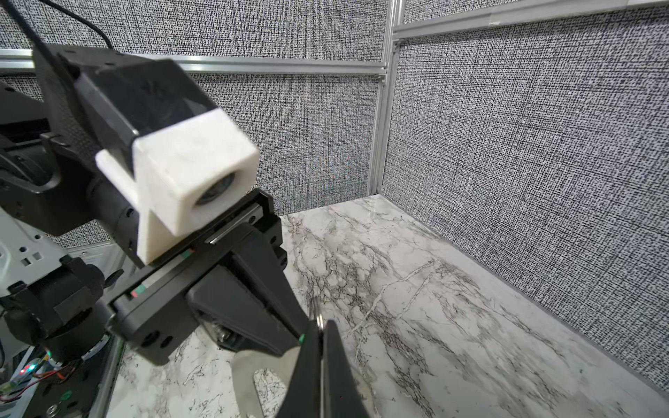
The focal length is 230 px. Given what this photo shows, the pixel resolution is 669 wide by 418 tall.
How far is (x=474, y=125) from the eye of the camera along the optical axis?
554 millimetres

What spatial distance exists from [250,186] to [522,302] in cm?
59.3

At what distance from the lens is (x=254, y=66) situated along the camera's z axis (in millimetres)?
590

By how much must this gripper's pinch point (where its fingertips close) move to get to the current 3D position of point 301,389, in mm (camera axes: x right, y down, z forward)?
(-5, -4, -33)

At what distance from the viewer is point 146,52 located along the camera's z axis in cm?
51.1

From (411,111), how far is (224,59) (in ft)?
1.740

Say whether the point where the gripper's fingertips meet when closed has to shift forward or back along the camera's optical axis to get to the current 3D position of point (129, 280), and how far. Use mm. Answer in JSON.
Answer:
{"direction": "forward", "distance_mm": 19}

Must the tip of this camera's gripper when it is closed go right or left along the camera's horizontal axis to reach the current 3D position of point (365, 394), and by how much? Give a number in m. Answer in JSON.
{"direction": "right", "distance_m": 0.059}

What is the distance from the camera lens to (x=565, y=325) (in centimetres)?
44.9

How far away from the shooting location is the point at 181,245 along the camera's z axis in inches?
4.98

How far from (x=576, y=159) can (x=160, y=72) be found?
0.595 m

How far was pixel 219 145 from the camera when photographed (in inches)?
2.94

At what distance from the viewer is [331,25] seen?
2.111 ft

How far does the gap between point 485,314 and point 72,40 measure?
0.940m

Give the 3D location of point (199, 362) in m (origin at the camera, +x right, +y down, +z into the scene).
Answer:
(-0.191, 0.232, 0.359)

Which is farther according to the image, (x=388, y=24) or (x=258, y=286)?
(x=388, y=24)

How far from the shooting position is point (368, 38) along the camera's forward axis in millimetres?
699

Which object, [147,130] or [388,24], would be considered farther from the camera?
[388,24]

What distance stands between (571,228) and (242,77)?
0.769 m

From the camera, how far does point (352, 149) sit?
0.827 m

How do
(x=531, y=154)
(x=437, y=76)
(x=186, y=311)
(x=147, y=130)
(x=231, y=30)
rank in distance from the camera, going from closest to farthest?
(x=147, y=130) → (x=186, y=311) → (x=531, y=154) → (x=231, y=30) → (x=437, y=76)

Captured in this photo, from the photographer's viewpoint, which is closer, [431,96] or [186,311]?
[186,311]

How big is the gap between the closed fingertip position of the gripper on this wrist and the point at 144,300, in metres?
0.082

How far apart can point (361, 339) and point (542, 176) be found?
451 mm

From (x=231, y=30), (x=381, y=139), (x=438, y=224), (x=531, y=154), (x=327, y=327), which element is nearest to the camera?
(x=327, y=327)

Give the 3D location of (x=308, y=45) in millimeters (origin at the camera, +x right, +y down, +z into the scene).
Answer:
(-44, -396, 638)

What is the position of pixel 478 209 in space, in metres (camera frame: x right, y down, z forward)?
(0.382, 0.021, 0.578)
